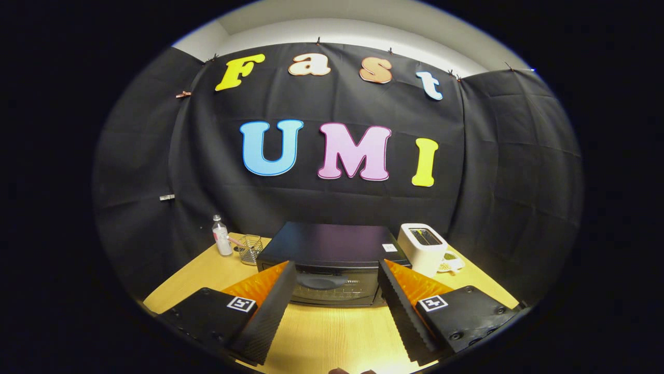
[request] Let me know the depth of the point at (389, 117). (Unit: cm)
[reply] 78.8
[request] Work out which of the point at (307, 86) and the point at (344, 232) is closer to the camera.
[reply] point at (344, 232)
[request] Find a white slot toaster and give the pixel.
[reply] (423, 246)
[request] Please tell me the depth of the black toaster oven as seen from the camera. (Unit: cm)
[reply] 37.1
